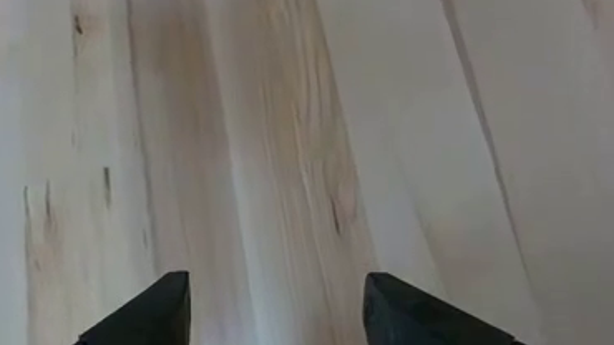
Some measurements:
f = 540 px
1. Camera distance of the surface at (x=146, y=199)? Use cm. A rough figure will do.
about 20 centimeters
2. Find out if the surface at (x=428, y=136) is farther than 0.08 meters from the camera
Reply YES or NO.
YES
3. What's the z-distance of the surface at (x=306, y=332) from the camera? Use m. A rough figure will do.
about 0.18 meters
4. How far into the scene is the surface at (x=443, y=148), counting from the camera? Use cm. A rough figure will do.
about 19 centimeters
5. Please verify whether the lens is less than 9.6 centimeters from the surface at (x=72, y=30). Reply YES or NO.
NO
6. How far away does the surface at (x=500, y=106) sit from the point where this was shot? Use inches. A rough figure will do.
about 8 inches
